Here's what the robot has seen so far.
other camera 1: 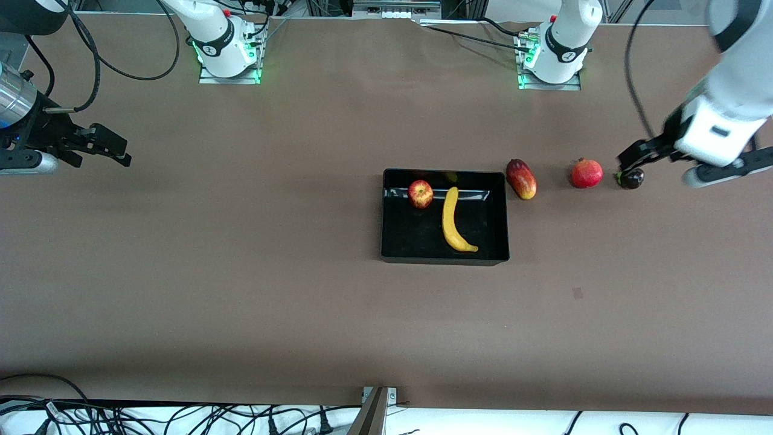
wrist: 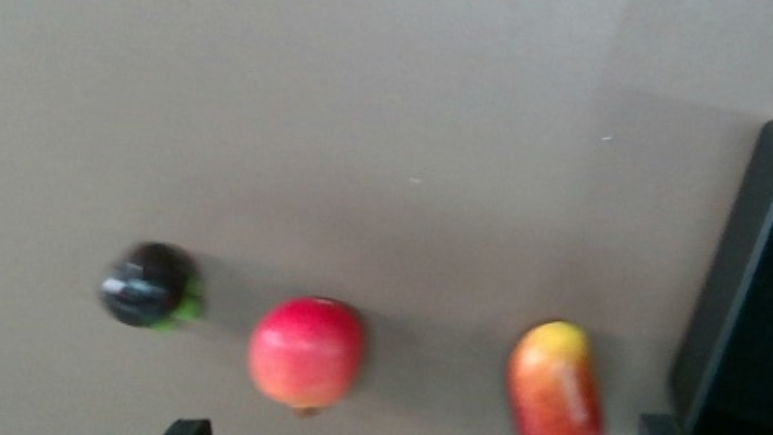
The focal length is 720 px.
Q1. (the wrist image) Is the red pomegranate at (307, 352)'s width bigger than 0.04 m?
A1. yes

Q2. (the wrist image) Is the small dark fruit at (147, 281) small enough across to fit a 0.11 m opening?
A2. yes

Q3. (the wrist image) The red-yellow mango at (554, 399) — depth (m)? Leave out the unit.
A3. 0.506

